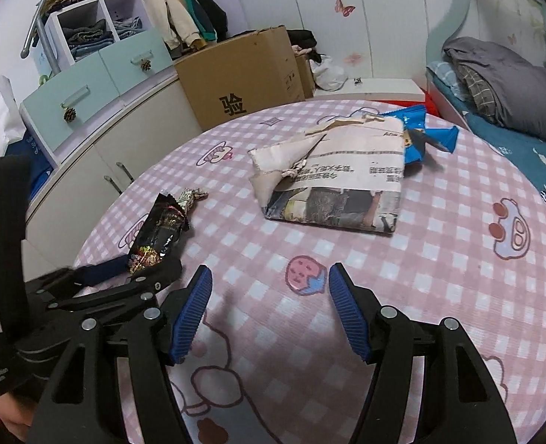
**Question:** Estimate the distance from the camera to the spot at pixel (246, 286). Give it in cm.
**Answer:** 15.4 cm

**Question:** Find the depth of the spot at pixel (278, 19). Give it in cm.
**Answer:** 100.2 cm

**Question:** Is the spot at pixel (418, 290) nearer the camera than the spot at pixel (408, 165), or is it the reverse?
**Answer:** the spot at pixel (418, 290)

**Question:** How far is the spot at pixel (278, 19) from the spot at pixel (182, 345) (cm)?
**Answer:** 158.7 cm

